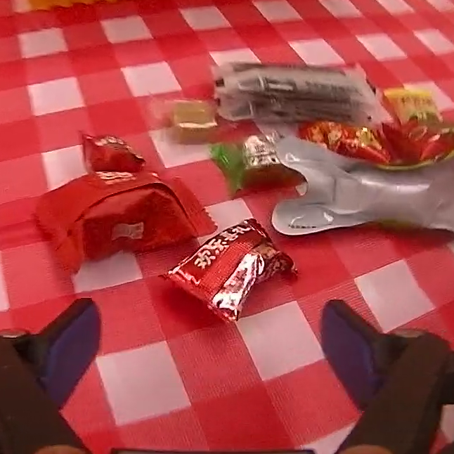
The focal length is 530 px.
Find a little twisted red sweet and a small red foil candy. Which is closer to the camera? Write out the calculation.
Little twisted red sweet: pixel (107, 151), depth ≈ 22.1 cm
Small red foil candy: pixel (229, 271), depth ≈ 19.6 cm
Depths: 19.6 < 22.1
Closer: small red foil candy
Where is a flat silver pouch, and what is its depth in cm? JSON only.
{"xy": [383, 202], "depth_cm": 22.0}
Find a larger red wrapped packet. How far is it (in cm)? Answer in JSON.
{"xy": [115, 221], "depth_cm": 19.6}
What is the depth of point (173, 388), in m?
0.175
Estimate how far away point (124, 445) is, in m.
0.160
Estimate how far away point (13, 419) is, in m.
0.068
